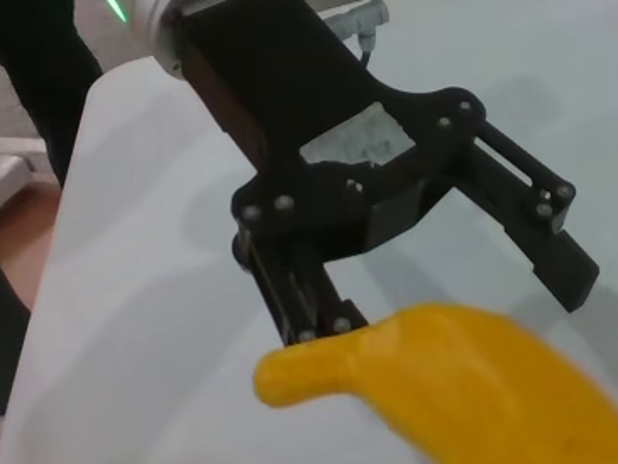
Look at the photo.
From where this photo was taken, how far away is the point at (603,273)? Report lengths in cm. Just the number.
40.5
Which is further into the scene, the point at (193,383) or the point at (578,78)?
point at (578,78)
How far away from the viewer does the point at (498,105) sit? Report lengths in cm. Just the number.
52.0
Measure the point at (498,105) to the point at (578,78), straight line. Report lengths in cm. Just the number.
4.4
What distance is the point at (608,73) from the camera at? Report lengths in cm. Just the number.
51.4
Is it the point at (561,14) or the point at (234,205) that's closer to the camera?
point at (234,205)
